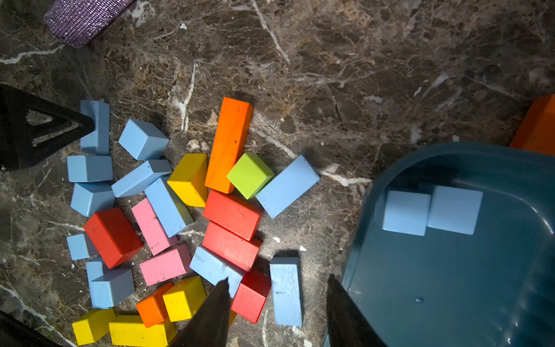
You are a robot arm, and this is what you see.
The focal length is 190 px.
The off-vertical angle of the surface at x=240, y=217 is 89 degrees.
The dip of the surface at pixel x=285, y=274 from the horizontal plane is 1 degree.
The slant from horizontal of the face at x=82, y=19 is 59 degrees.
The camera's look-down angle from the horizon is 77 degrees.
